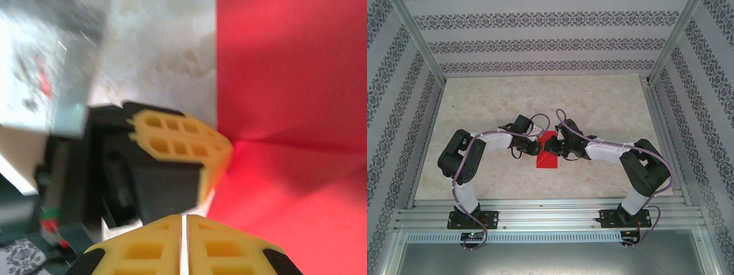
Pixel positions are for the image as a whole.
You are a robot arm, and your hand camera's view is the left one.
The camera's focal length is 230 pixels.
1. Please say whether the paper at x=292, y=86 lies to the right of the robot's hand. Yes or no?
Yes
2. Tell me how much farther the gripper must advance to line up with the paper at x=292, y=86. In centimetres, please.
4.6
